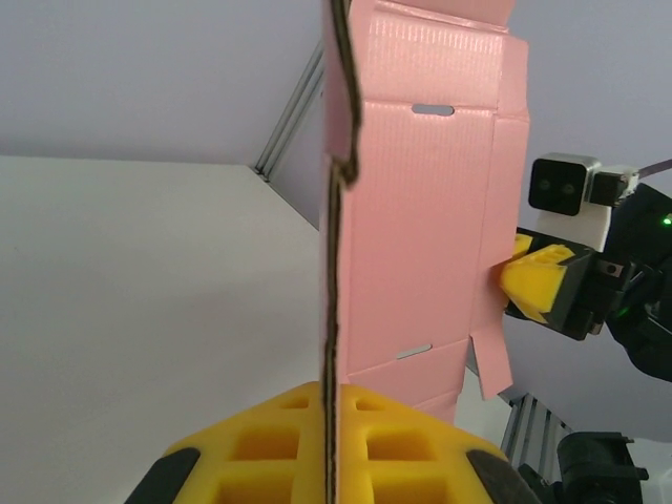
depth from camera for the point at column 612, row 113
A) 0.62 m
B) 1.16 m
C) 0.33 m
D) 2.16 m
A

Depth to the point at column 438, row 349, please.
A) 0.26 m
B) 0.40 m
A

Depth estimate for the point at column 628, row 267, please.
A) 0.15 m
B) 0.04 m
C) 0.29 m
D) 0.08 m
C

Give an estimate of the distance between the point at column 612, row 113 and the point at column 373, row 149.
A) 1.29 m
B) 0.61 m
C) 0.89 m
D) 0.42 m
B

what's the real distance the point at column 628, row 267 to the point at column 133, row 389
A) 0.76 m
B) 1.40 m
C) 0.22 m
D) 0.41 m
D

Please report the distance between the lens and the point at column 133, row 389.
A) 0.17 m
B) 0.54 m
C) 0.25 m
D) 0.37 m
D

